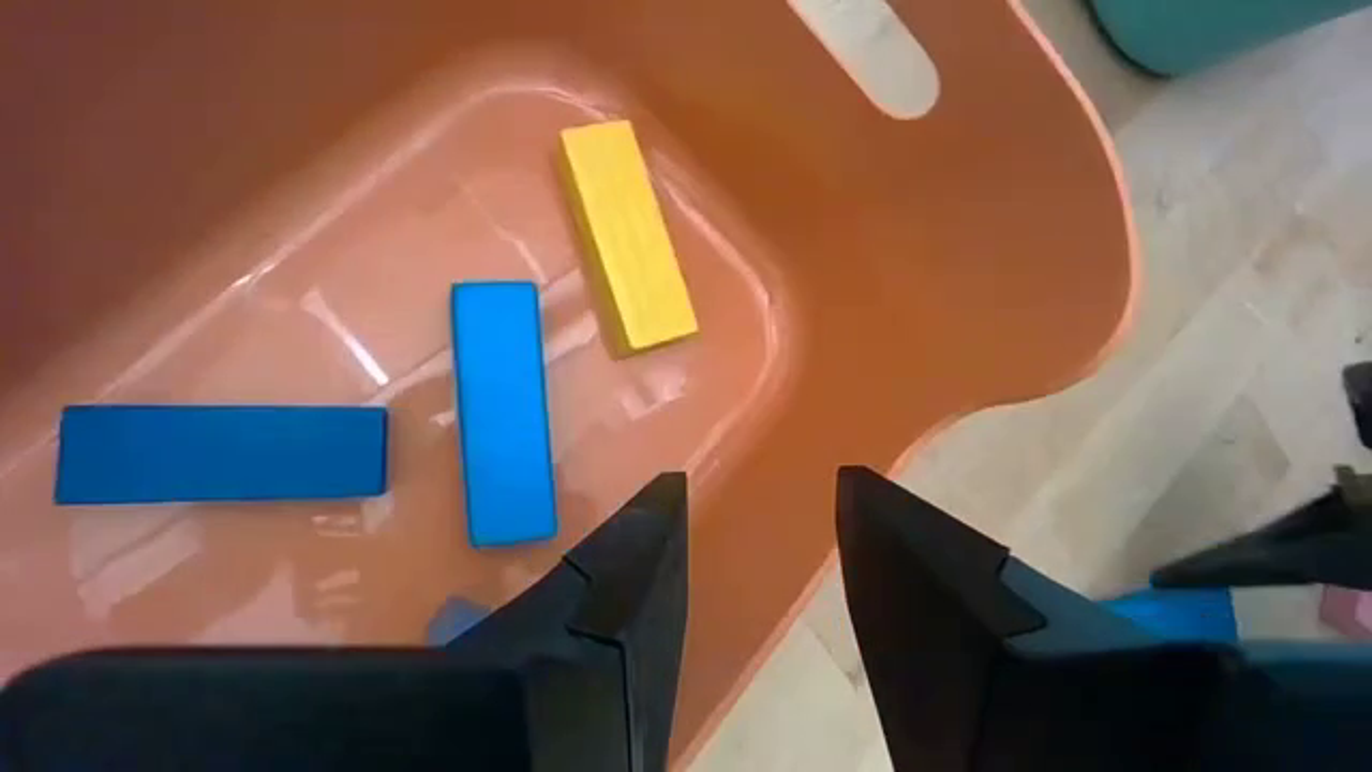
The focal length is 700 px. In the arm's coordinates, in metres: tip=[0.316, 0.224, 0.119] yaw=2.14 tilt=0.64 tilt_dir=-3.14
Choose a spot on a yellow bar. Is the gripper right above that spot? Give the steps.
Yellow bar: pixel (627, 232)
Spot straight below the gripper: (587, 516)
Error right in the picture ≈ 0.007 m
Error up in the picture ≈ 0.087 m
Picture right, in the arm's axes = (cos(yaw), sin(yaw)) = (cos(2.14), sin(2.14)) = (-0.539, 0.842)
Picture up, in the arm's axes = (-sin(yaw), cos(yaw)) = (-0.842, -0.539)
Move = error right · picture right + error up · picture up = 0.007 · (-0.539, 0.842) + 0.087 · (-0.842, -0.539) = (-0.077, -0.041) m
Target = tip + move = (0.316, 0.224) + (-0.077, -0.041) = (0.239, 0.183) m
Distance to move = √((-0.077)² + (-0.041)²) = 0.087 m
Lined up (within 0.02 m)? 0.087 ≥ 0.02, so no
